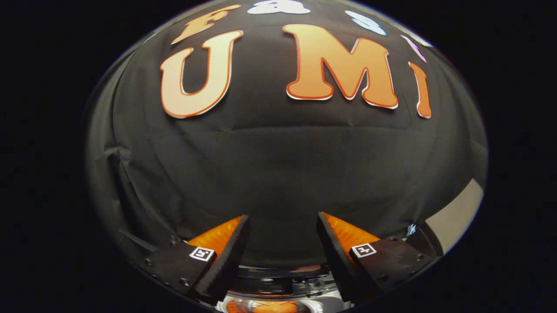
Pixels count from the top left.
Question: the depth at point (294, 111)?
Answer: 0.353 m

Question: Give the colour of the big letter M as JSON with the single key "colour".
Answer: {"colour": "orange"}

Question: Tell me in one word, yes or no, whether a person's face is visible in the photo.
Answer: No

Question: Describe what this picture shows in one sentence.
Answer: A fisheye view shows a gripper with two black and orange fingers bearing square markers, facing a dark cloth with large orange letters spelling UMI and more letters above them.

Question: hey which is further back, the black cloth wall located at (278, 165) or point (173, 192)
Answer: point (173, 192)

